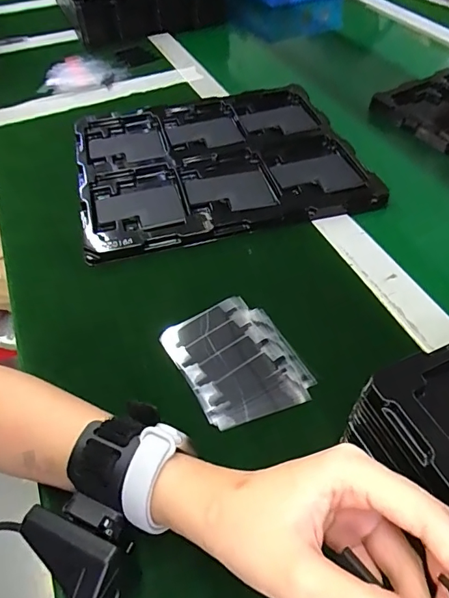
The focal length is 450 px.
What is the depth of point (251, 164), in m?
0.548
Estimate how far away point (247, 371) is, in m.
0.368
